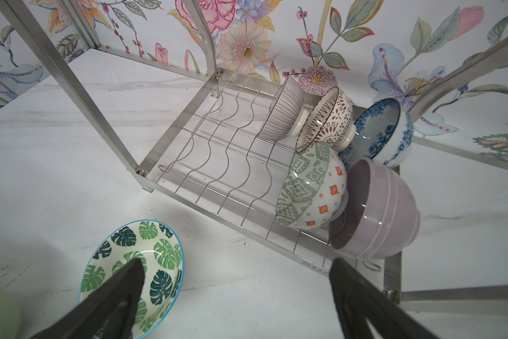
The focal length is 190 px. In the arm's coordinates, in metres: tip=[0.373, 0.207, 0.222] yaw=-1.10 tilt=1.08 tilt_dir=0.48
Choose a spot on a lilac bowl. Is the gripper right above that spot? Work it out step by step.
Lilac bowl: pixel (382, 210)
Spot straight below the gripper: (236, 291)
Gap right in the image ≈ 0.144 m
Gap up in the image ≈ 0.054 m
Image right, in the arm's axes = (cos(yaw), sin(yaw)) = (cos(-1.10), sin(-1.10)) = (0.454, -0.891)
Image up, in the arm's axes = (-sin(yaw), cos(yaw)) = (0.891, 0.454)
Move = gap right · image right + gap up · image up = 0.144 · (0.454, -0.891) + 0.054 · (0.891, 0.454) = (0.113, -0.104) m
Goal = tip + move = (0.373, 0.207) + (0.113, -0.104) = (0.486, 0.103) m
Distance to move = √(0.113² + (-0.104)²) = 0.154 m
Lined up (within 0.02 m)? 0.154 ≥ 0.02, so no
